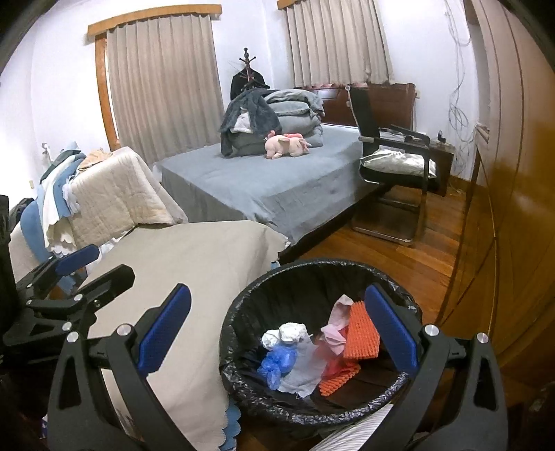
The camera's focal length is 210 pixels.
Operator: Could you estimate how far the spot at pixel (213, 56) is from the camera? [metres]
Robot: 2.075m
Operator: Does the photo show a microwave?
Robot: no
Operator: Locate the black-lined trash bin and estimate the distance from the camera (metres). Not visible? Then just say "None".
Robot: (298, 274), 0.439m
